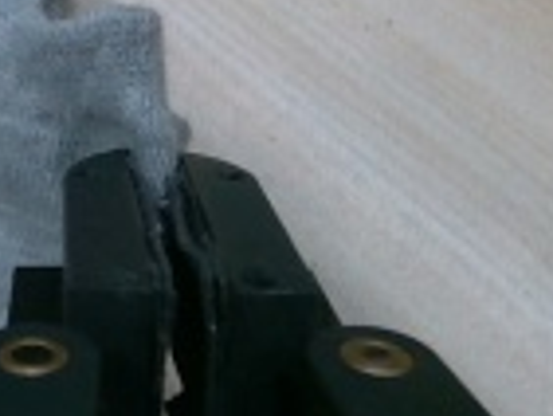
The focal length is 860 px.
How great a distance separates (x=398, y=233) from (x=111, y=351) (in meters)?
0.07

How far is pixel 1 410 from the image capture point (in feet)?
0.20

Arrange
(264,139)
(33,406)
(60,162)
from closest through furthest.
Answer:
(33,406)
(60,162)
(264,139)

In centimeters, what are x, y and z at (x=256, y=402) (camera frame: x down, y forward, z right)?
(1.7, 7.8, -0.2)

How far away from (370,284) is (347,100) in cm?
3.2

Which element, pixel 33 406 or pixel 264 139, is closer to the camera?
pixel 33 406

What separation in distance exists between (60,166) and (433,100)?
0.230 ft

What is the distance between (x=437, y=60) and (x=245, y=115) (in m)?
0.03

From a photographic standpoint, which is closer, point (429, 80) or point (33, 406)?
point (33, 406)

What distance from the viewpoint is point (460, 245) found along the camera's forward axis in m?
0.14

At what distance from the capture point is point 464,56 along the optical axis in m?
0.16

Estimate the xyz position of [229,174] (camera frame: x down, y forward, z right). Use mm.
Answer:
(-4, 97, -6)

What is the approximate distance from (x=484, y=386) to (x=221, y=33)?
7.1 cm

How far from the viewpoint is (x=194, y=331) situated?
0.272ft

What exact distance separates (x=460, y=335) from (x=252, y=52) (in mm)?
57

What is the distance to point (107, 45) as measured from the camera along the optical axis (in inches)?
3.88

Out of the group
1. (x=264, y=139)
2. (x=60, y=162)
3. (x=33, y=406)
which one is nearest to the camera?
(x=33, y=406)

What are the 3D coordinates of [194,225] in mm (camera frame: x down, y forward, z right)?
(2, 90, -9)

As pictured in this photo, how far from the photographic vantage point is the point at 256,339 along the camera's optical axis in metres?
0.08

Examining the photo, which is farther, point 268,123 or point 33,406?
point 268,123

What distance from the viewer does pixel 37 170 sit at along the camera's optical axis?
110 millimetres

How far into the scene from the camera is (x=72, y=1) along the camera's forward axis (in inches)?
5.95

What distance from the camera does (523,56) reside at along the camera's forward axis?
15.7cm
